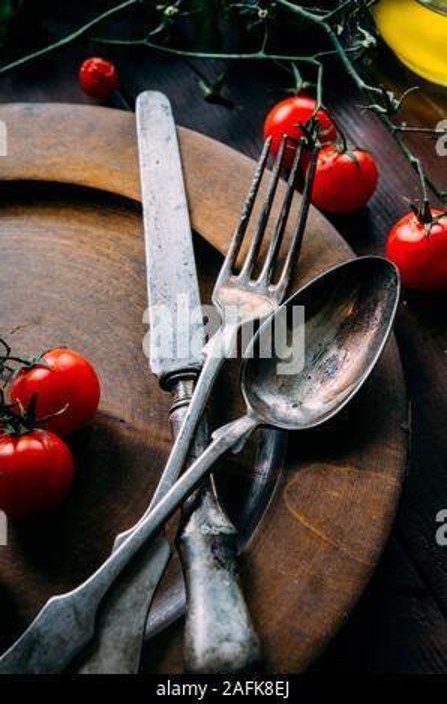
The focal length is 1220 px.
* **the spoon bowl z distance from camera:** 42 cm
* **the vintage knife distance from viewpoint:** 42 cm
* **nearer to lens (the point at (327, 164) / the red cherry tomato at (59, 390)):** The red cherry tomato at (59, 390)
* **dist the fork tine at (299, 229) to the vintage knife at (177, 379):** 8 cm
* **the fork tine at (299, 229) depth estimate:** 45 cm
